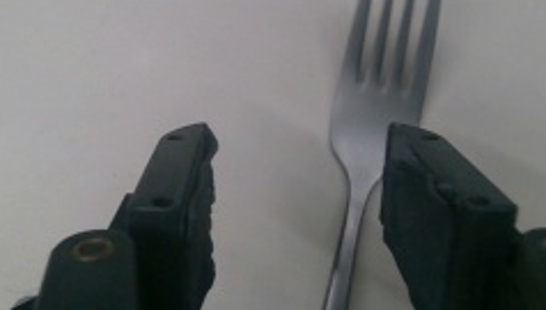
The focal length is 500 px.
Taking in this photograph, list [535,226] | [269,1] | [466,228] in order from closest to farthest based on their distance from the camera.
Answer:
[466,228], [535,226], [269,1]

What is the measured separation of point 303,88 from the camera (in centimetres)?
14.7

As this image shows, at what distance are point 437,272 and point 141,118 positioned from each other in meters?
0.106

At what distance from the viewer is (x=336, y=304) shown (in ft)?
0.445

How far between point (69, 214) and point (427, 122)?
0.361ft

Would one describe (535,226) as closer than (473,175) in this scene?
No

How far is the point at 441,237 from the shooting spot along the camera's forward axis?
0.248ft

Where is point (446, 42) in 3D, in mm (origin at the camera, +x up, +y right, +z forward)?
(32, 49, 142)

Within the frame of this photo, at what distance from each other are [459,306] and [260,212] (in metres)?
0.076

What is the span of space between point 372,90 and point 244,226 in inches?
2.10

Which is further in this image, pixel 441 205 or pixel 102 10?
pixel 102 10

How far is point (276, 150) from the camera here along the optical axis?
14.6 centimetres

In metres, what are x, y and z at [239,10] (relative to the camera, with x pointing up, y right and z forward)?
(0.046, -0.011, 0.155)

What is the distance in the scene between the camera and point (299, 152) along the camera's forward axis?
14.5cm

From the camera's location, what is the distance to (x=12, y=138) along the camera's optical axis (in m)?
0.161

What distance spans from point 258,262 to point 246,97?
4.8cm

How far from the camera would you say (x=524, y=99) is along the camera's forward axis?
0.447 feet

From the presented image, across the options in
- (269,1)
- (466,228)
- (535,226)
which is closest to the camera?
(466,228)

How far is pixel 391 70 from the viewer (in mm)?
143

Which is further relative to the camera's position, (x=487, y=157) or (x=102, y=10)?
(x=102, y=10)

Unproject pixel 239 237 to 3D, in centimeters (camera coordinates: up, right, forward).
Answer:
(-2.3, -1.0, 14.4)

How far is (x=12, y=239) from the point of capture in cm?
15.5

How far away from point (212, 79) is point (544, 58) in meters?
0.094
